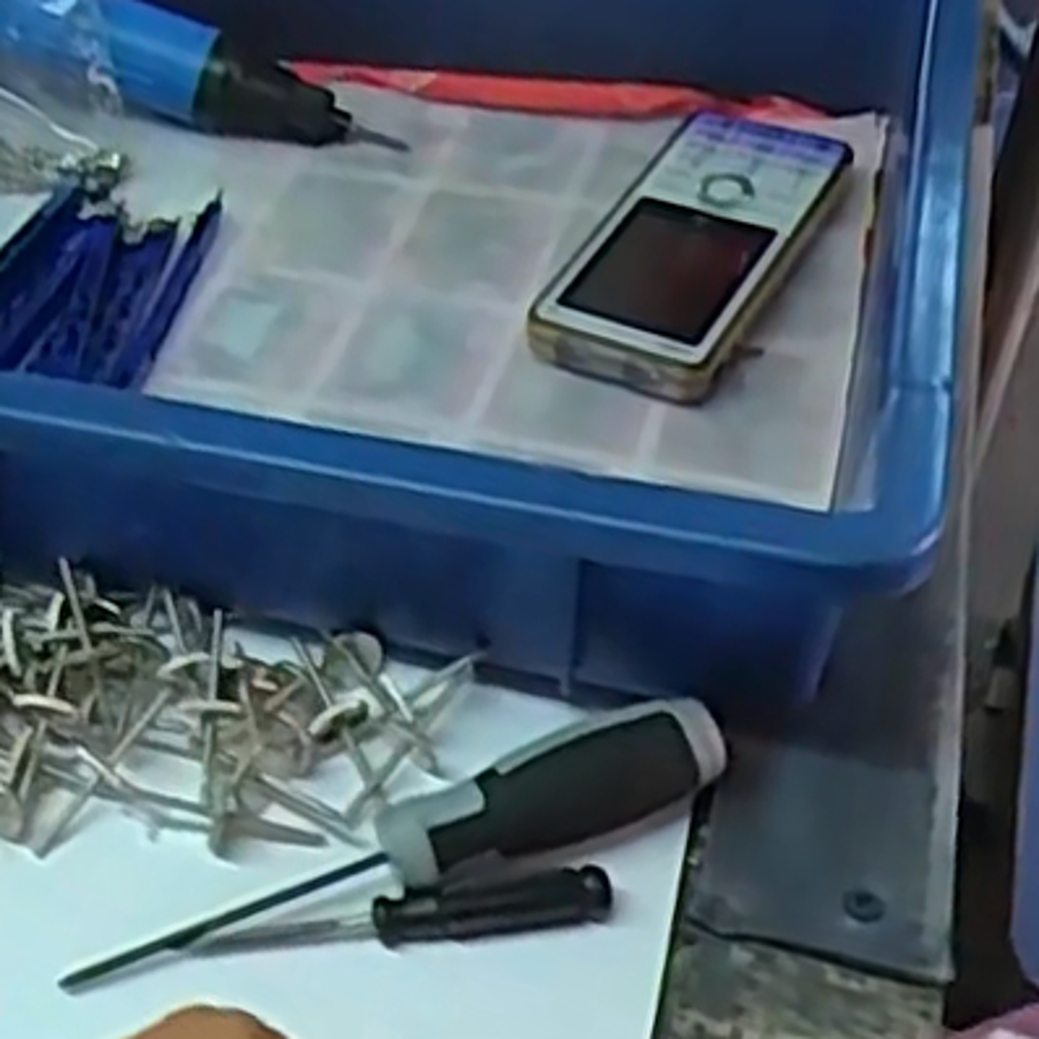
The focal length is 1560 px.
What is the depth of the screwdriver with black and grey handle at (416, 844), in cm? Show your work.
Edge pixels: (63, 991), (718, 726)
Real size parallel to the image plane ~ 15.2 cm
Apparent size = sqrt((718 - 63)**2 + (991 - 726)**2) = 707 px
Depth = focal length * real size / apparent size = 1560 * 15.2 / 707 = 33.5 cm
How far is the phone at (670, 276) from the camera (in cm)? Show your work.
Edge pixels: (774, 124), (601, 381)
Real size parallel to the image plane ~ 9.3 cm
Apparent size = sqrt((774 - 601)**2 + (381 - 124)**2) = 310 px
Depth = focal length * real size / apparent size = 1560 * 9.3 / 310 = 46.8 cm
